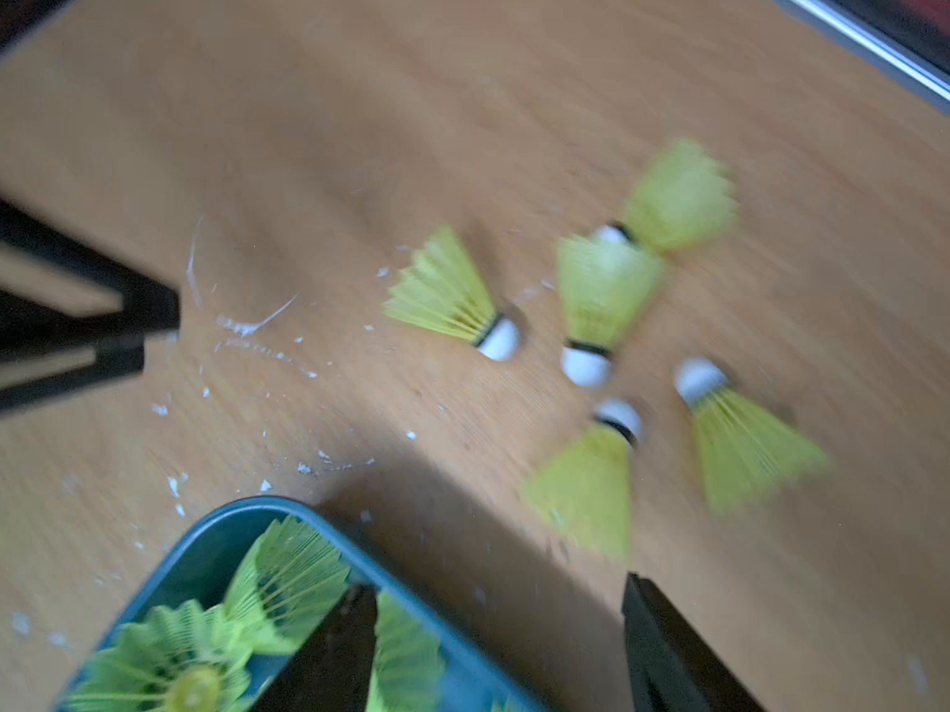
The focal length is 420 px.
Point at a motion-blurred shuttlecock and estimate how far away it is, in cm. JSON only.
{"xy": [579, 493], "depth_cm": 23.9}
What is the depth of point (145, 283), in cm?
12.5
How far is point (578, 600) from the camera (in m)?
0.241
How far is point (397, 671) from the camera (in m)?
0.199
